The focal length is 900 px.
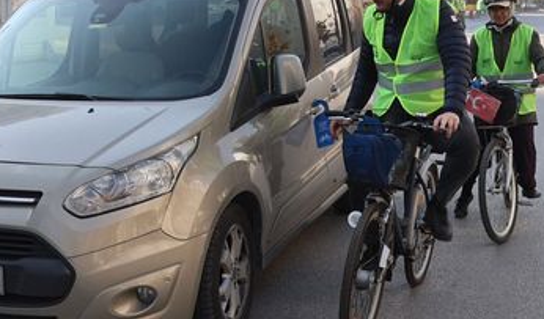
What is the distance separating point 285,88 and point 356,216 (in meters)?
0.73

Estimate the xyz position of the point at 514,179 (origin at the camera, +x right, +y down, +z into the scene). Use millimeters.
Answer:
(1731, 144, 6624)

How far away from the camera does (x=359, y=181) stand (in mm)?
4494

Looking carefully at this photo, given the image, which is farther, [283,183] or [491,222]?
[491,222]

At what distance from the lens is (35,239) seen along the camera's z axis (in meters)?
3.64

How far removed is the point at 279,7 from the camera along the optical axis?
5.26m

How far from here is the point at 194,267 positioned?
13.1 ft

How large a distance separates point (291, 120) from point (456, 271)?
1.52 metres

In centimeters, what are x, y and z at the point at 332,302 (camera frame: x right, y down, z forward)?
(34, 80, 510)

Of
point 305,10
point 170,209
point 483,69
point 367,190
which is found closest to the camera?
point 170,209

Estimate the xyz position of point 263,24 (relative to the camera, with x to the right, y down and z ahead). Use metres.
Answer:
(-0.05, -0.75, 4.98)

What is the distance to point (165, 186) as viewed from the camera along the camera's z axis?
153 inches

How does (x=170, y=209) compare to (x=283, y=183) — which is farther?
(x=283, y=183)

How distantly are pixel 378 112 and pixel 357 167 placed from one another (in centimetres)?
64

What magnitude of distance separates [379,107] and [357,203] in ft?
2.22

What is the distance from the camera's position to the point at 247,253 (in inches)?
179

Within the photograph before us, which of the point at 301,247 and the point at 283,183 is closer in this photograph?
the point at 283,183

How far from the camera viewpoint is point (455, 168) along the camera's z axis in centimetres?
501

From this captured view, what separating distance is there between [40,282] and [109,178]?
52 centimetres

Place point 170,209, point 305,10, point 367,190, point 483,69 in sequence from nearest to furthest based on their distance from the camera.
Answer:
point 170,209 < point 367,190 < point 305,10 < point 483,69

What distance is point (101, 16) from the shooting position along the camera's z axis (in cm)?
503

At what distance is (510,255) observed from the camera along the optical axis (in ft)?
20.1

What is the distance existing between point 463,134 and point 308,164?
96 centimetres
